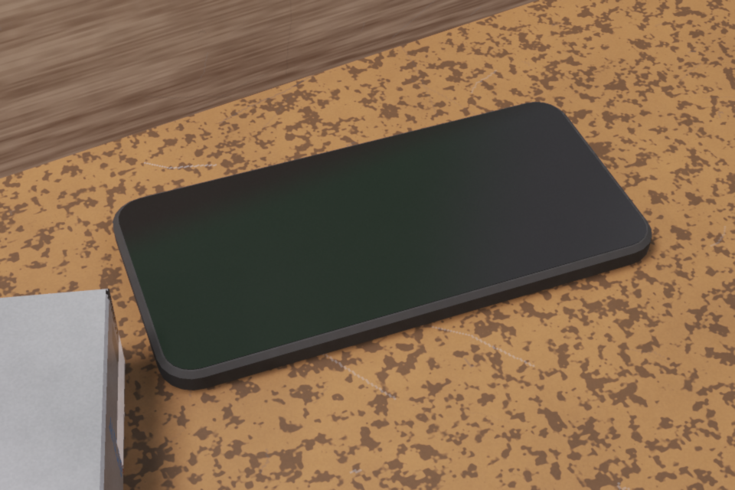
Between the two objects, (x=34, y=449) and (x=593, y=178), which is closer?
(x=34, y=449)

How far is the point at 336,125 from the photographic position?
408mm

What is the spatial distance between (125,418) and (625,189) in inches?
6.86

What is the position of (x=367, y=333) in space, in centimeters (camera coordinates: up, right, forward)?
(-2.5, 0.0, 33.9)

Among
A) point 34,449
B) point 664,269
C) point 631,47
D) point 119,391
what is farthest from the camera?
point 631,47

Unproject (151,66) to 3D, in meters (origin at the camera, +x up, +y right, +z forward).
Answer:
(0.079, -0.096, 0.536)

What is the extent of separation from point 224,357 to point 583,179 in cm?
12.9

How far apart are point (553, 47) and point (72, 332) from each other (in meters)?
0.219

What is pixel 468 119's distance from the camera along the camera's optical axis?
39.9 centimetres

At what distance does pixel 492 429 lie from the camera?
0.323 meters

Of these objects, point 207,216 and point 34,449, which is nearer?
point 34,449

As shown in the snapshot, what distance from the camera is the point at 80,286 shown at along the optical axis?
0.356 meters

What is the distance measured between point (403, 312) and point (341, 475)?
0.172 ft

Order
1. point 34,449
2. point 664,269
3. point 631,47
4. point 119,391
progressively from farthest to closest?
1. point 631,47
2. point 664,269
3. point 119,391
4. point 34,449

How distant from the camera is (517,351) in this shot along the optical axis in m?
0.342

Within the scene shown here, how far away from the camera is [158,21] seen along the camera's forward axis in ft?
1.713

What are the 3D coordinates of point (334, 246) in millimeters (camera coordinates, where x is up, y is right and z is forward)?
(-1, -10, 358)

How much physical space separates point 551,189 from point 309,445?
117 mm

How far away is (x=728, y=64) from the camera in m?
0.434

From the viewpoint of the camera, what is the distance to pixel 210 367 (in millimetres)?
326

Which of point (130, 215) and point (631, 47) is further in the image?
point (631, 47)

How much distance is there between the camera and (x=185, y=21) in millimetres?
529

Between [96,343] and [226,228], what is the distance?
0.073 m
